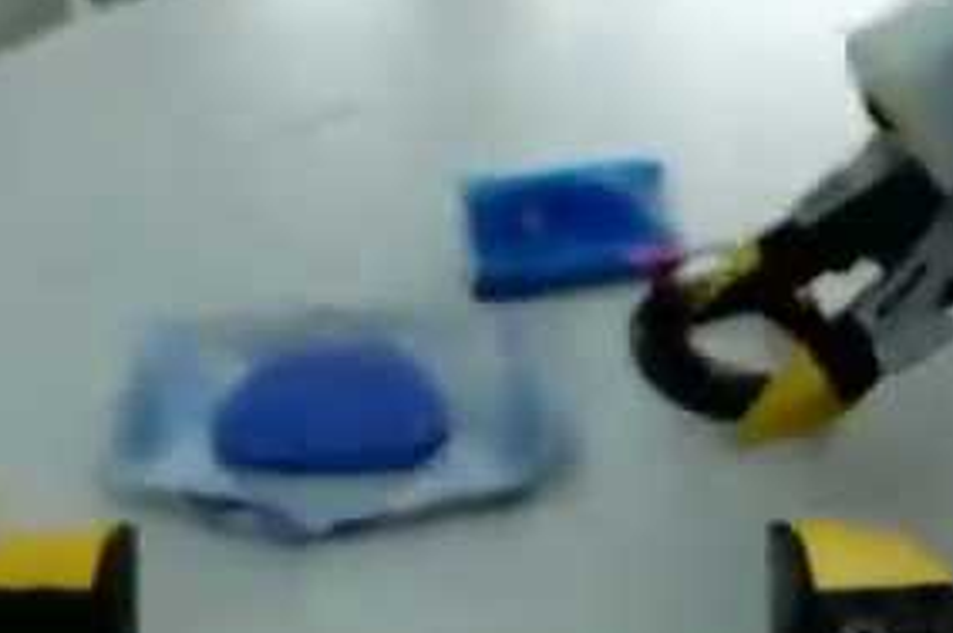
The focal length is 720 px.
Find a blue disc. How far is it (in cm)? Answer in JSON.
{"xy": [351, 402], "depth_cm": 32.6}
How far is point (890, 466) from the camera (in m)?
0.283
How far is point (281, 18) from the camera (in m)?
0.847
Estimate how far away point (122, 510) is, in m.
0.289
